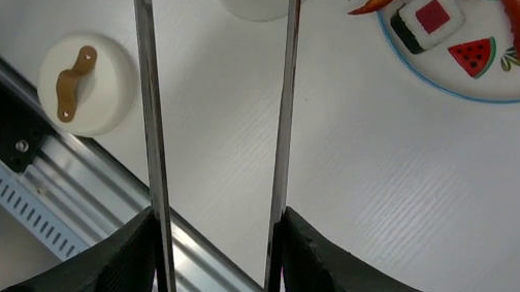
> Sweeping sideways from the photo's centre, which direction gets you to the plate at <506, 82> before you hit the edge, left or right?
right
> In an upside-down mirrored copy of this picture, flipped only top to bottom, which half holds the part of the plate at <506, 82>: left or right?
right
